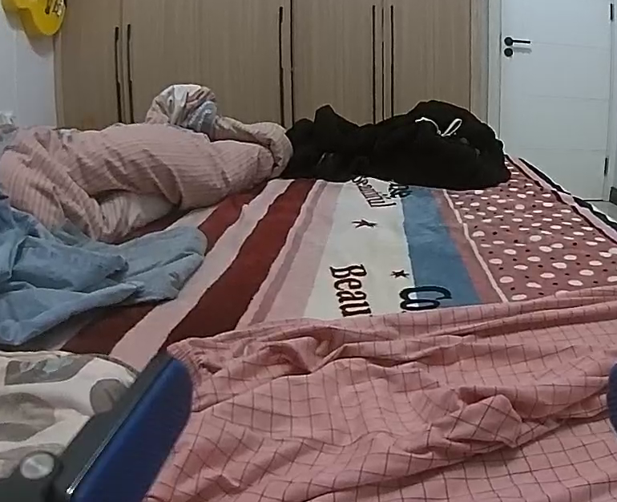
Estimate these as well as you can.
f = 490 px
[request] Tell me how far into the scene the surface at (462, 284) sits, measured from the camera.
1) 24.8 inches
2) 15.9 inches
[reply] 1)
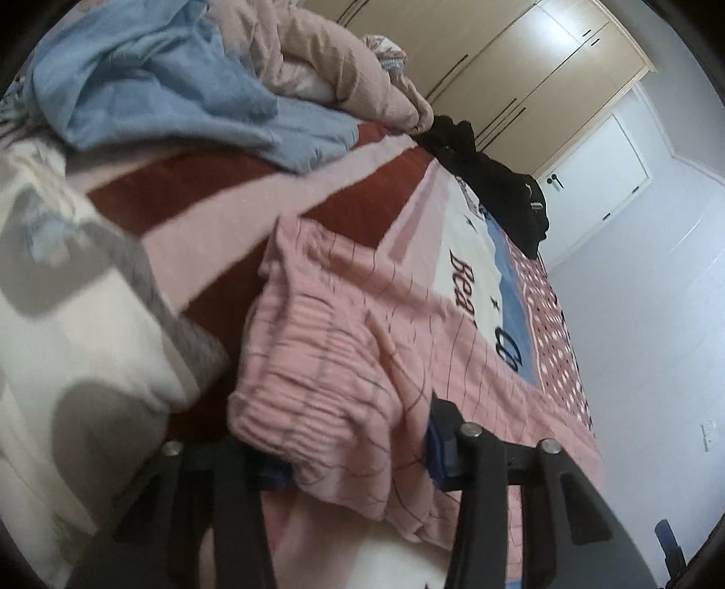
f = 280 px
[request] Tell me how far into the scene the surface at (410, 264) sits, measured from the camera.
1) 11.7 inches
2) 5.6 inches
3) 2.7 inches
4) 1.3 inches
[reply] 1)
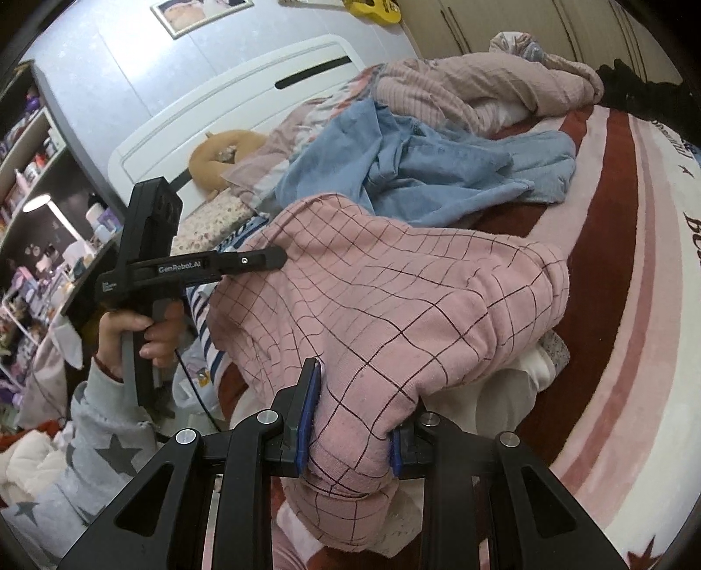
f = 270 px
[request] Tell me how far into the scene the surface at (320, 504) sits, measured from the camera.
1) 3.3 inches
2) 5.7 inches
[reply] 1)
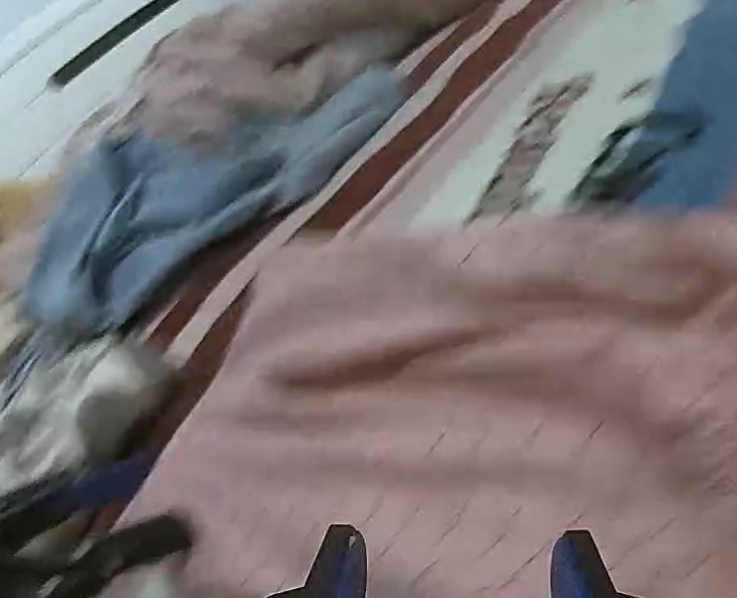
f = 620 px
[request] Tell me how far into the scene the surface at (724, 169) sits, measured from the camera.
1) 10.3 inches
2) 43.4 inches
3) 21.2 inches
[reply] 1)
